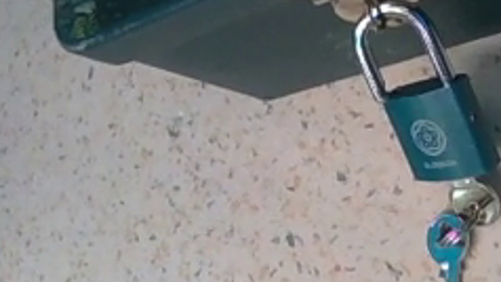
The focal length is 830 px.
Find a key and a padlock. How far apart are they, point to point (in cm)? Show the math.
Key: pixel (449, 232), depth ≈ 21.8 cm
Padlock: pixel (434, 116), depth ≈ 20.1 cm
Difference in the image plane ≈ 3.0 cm
Depth difference = 21.8 − 20.1 = 1.7 cm
Total distance = √(difference in the image plane² + depth difference²) = √(3.0² + 1.7²) = 3.4 cm
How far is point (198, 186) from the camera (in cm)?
28.9
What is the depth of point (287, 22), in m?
0.206
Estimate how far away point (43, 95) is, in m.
0.363
